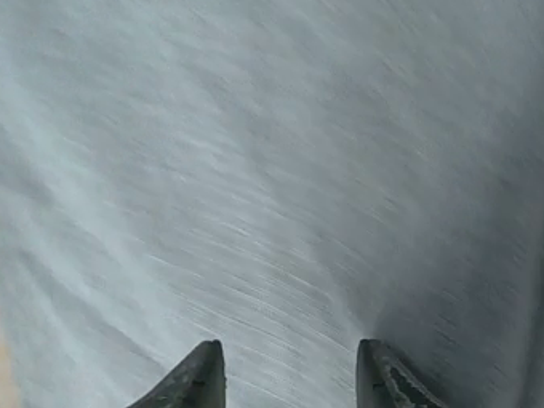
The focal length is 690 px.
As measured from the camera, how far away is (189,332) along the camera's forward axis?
0.705 feet

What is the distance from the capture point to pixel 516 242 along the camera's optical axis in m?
0.127

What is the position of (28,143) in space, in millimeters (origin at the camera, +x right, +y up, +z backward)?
(-86, 21, -253)

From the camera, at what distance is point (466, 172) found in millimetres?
131

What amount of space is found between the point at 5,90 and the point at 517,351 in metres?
0.199

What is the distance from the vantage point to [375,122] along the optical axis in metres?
0.144

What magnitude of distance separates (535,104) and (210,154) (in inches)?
3.52

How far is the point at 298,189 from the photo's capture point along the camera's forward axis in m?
0.165

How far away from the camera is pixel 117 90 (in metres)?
0.205

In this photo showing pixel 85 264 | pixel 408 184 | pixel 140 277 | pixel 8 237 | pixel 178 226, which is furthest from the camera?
pixel 8 237

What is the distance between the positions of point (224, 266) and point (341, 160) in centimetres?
5.6

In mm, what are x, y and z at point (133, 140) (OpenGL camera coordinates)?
(-40, 18, -206)

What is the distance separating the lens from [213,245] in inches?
7.63

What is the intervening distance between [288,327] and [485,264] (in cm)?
6.3

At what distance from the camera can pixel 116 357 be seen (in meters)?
0.255

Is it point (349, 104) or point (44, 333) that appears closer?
point (349, 104)

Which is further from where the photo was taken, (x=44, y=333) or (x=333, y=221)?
(x=44, y=333)

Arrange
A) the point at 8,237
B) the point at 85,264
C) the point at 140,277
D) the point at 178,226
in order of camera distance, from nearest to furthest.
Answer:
the point at 178,226, the point at 140,277, the point at 85,264, the point at 8,237

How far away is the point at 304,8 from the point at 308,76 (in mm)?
14

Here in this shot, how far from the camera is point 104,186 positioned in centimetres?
22.4

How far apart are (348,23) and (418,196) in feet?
0.124

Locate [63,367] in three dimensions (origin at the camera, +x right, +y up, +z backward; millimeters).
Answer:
(-88, -69, -292)
